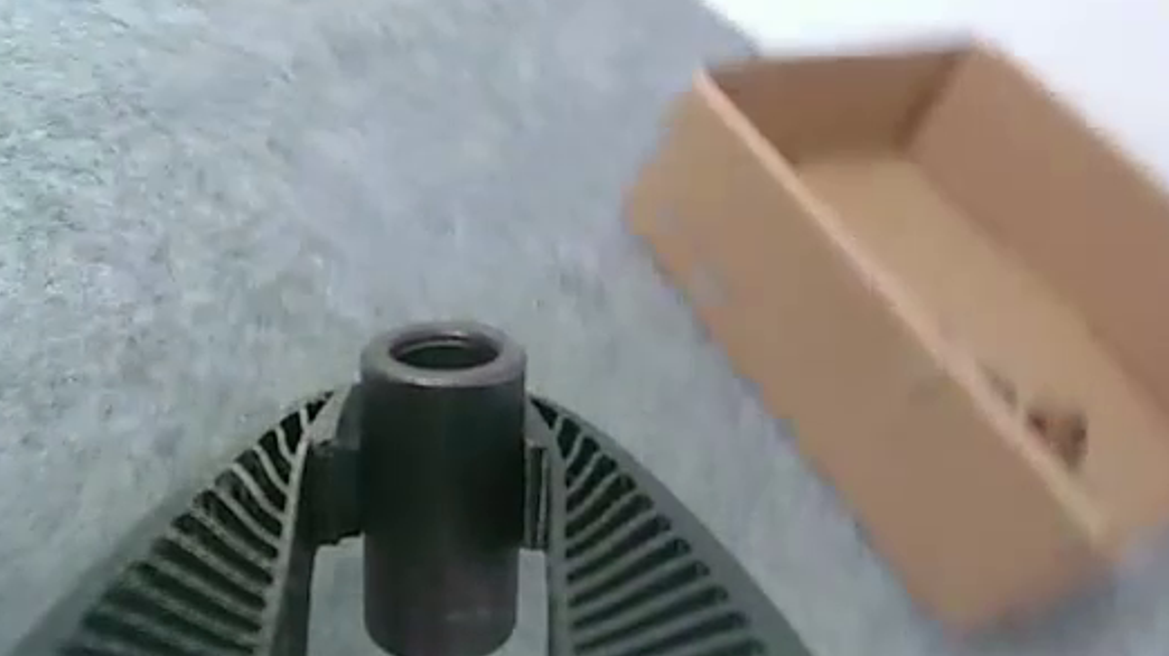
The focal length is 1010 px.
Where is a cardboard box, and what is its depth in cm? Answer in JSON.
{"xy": [908, 240], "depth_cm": 44.2}
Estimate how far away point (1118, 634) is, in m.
0.33
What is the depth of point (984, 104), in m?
0.45
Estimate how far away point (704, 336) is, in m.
0.36
